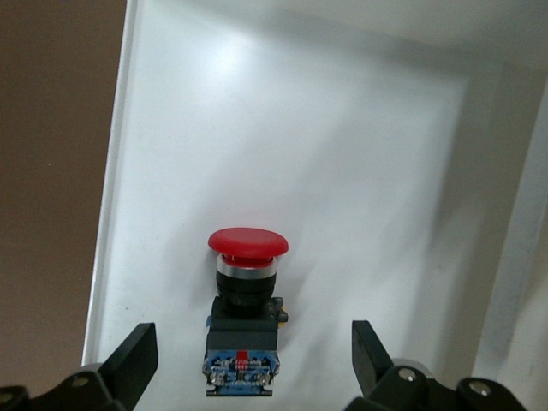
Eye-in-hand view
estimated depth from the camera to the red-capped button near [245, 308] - 15.5 centimeters
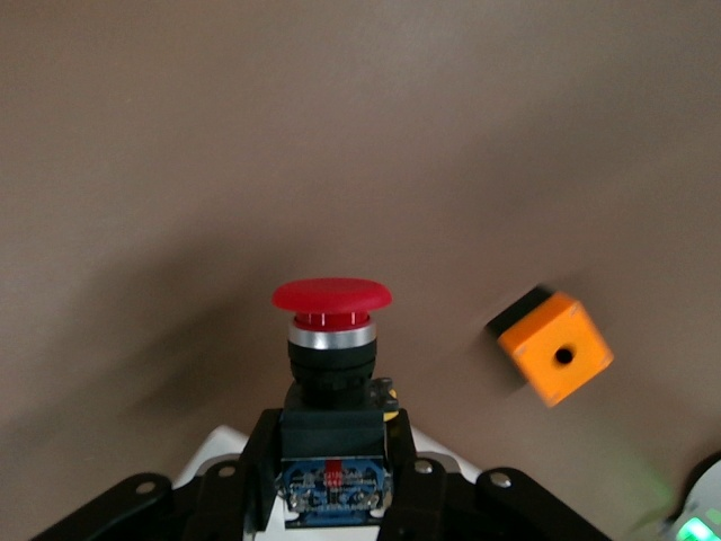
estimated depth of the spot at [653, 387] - 50.5 centimeters
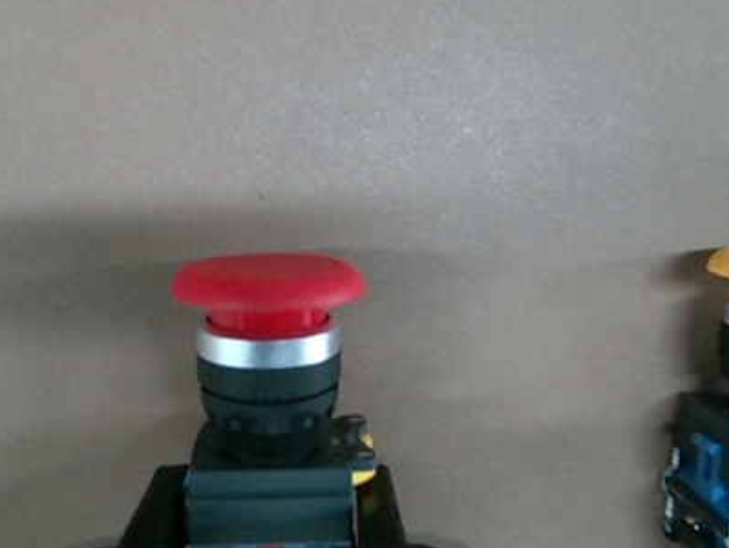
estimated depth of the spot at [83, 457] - 17.0 centimeters
